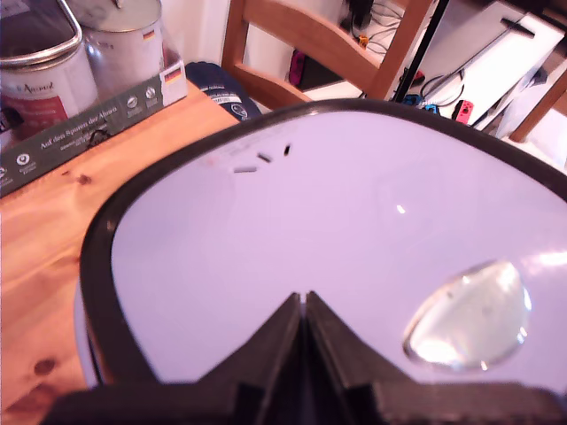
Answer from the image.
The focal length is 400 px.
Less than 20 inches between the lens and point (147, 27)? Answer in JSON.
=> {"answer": true}
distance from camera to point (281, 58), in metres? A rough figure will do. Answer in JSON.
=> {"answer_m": 1.08}
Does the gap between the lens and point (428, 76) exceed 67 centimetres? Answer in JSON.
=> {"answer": true}
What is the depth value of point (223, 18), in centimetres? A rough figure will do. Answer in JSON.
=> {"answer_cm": 82}
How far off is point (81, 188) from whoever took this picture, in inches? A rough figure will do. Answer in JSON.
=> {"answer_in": 17}
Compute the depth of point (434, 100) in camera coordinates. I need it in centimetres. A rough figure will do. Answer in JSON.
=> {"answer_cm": 123}
